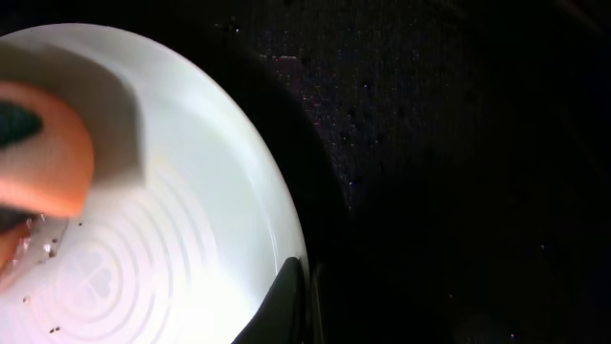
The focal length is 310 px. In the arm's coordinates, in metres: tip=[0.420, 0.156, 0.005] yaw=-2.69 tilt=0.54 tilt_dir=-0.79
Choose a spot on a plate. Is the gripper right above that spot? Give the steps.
Plate: pixel (179, 243)
Spot straight below the gripper: (309, 274)
Gap right in the image ~ -0.050 m
Gap up in the image ~ 0.009 m
Image right, in the arm's axes = (cos(yaw), sin(yaw)) = (cos(-2.69), sin(-2.69)) = (-0.900, -0.436)
Image up, in the arm's axes = (-sin(yaw), cos(yaw)) = (0.436, -0.900)
Move = gap right * image right + gap up * image up = -0.050 * (-0.900, -0.436) + 0.009 * (0.436, -0.900) = (0.049, 0.014) m
Goal = tip + move = (0.420, 0.156) + (0.049, 0.014) = (0.469, 0.170) m
Length of the move = sqrt(0.049**2 + 0.014**2) = 0.051 m
Lined up (within 0.02 m)? 0.051 >= 0.02, so no
